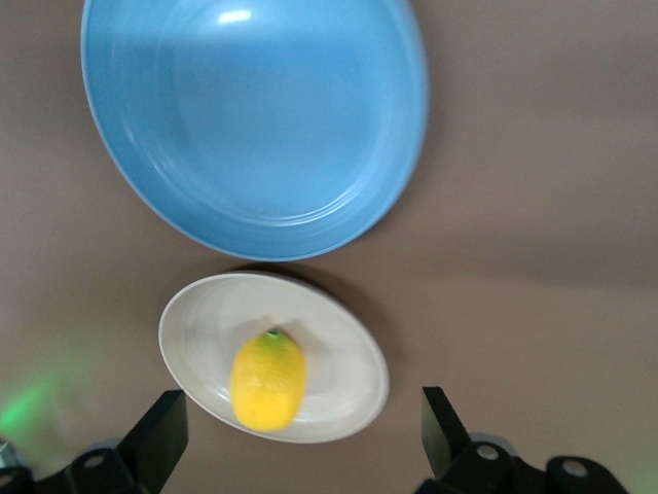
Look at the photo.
How far do you reckon the pale plate at column 218, row 313 is from the lemon at column 268, row 373? A rough figure will do.
7 cm
How wide is the lemon, so I know how far to open the claw? A rough figure will do.
6 cm
How far away does the lemon sit from the point where this was shot? A rough figure will do.
30 cm
